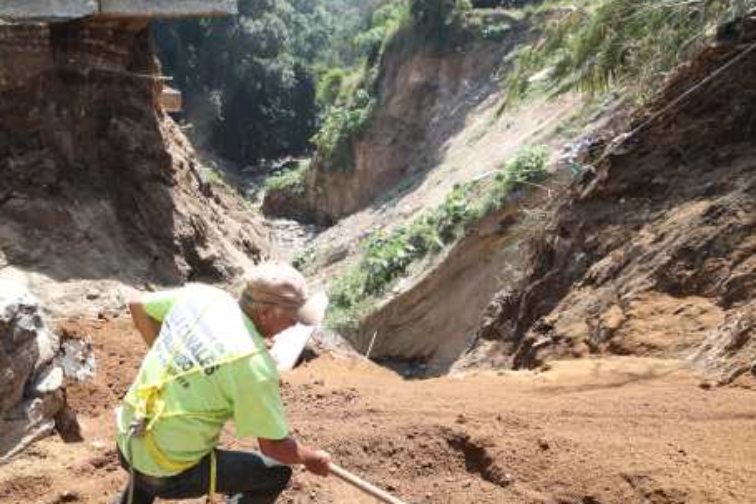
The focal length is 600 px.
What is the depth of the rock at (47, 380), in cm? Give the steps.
Edges: (35, 393), (63, 371)
Real size ≈ 21.1 cm
Size in pixels = √((63 - 35)² + (393 - 371)²) = 36 px
Depth = focal length · real size / size in pixels = 600 · 21.1 / 36 = 351.7 cm
